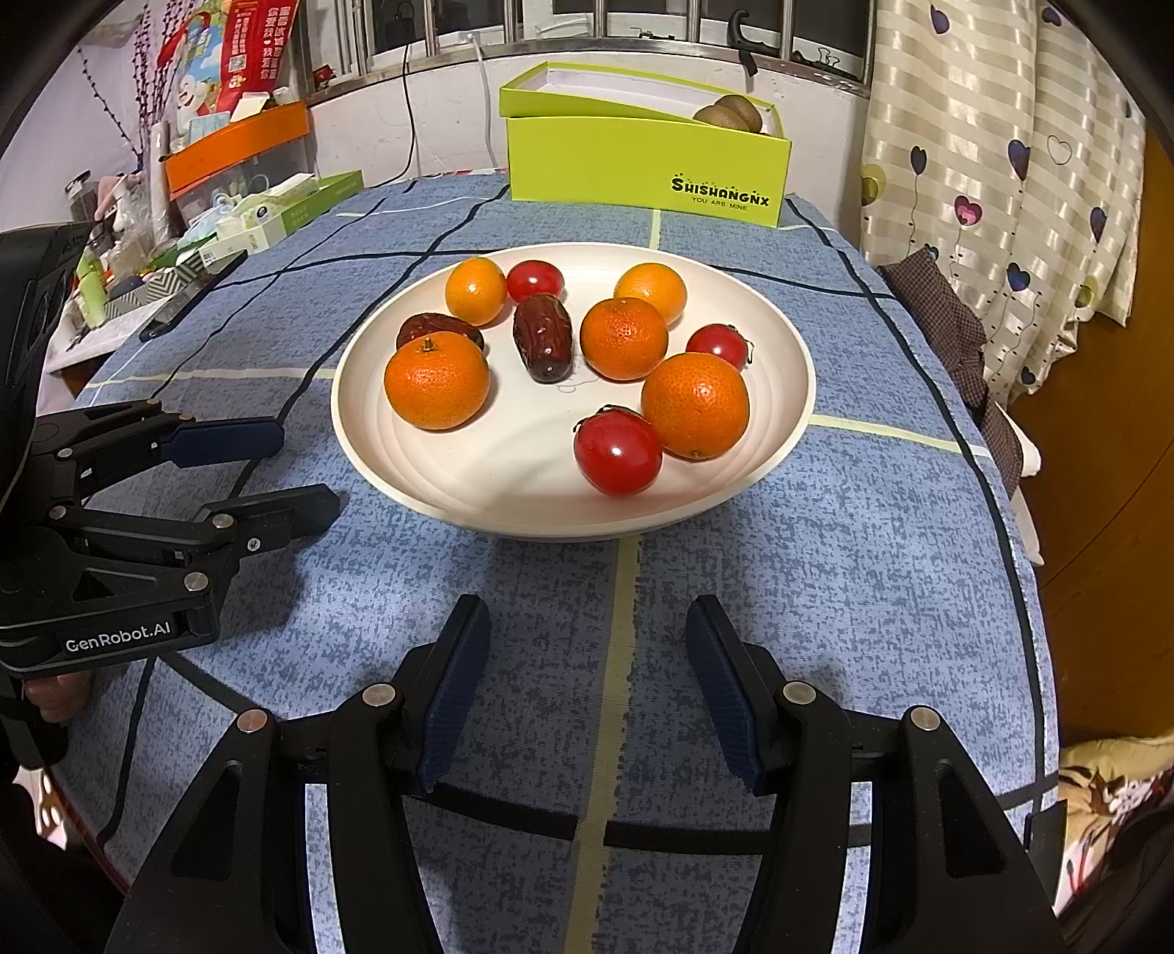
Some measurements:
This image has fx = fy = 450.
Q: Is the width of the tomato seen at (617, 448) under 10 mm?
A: no
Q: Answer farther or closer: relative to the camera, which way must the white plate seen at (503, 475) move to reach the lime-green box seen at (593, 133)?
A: farther
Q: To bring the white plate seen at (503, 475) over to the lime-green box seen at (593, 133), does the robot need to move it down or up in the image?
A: up
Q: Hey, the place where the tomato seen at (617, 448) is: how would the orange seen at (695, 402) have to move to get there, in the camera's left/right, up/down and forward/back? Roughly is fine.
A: 24 mm to the left / 14 mm down / 1 mm forward
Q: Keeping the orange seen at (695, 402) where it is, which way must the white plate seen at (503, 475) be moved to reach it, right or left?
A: right
